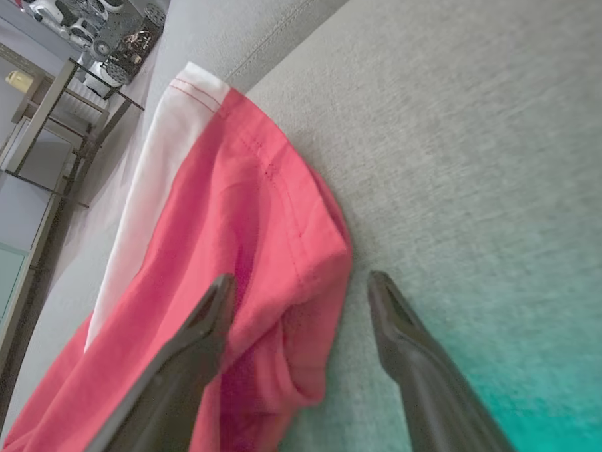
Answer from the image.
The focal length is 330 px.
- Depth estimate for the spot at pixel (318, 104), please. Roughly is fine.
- ~19 centimetres
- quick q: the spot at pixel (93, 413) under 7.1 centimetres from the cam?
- No
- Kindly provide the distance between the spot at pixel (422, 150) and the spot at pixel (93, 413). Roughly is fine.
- ~20 centimetres
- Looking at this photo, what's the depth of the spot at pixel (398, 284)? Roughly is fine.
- ~11 centimetres
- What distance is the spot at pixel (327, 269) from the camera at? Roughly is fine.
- ~11 centimetres
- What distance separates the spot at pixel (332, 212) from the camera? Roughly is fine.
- ~13 centimetres
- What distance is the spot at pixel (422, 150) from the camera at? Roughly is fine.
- ~12 centimetres
